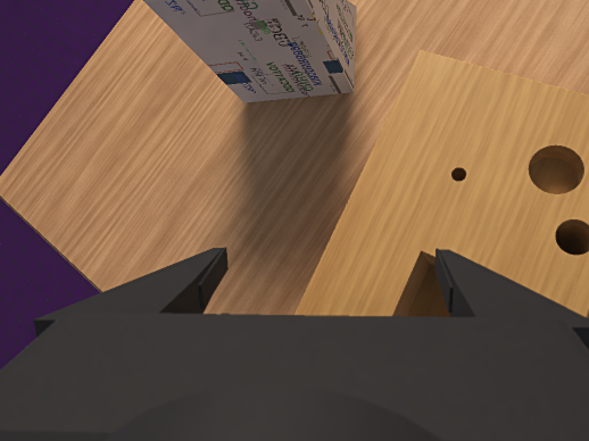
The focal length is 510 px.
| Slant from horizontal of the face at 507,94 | 0 deg |
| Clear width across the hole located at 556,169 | 1.8 cm |
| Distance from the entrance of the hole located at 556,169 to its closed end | 1.3 cm |
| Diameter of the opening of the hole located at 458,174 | 0.5 cm |
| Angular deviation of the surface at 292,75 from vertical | 0 deg |
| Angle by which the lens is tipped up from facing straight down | 25 deg |
